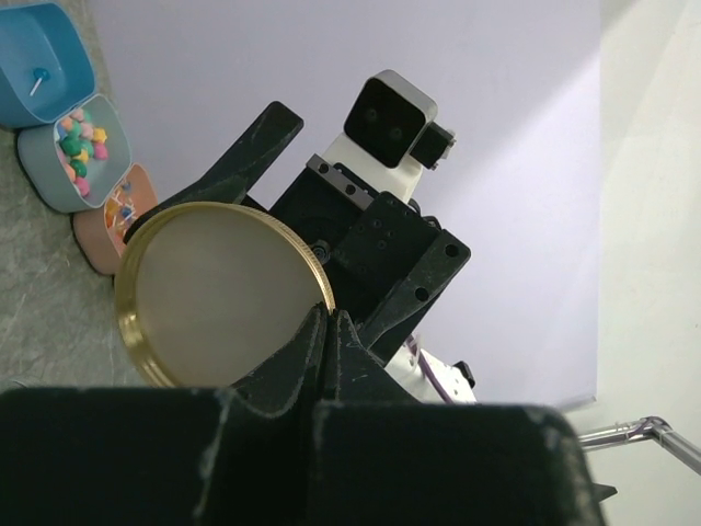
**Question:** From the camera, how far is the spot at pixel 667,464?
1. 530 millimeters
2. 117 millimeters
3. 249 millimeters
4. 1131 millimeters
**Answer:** 4

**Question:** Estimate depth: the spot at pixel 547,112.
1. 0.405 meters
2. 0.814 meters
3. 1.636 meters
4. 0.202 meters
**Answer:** 2

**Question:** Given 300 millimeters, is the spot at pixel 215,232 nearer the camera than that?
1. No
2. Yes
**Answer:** 2

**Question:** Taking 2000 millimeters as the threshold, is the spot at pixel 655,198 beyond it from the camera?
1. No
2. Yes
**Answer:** 1

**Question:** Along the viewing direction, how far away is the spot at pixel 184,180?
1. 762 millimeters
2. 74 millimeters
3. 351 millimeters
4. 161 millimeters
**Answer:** 1

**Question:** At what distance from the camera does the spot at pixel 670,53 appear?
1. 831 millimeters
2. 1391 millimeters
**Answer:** 1

